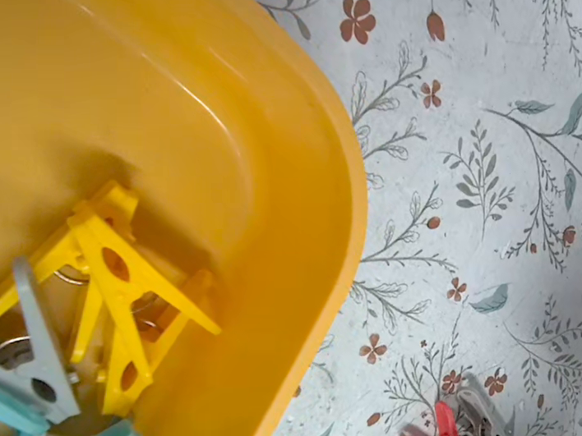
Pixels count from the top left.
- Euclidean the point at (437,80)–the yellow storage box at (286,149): 3.7 inches.
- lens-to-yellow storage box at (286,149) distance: 7.9 inches.
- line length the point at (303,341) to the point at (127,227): 2.7 inches.
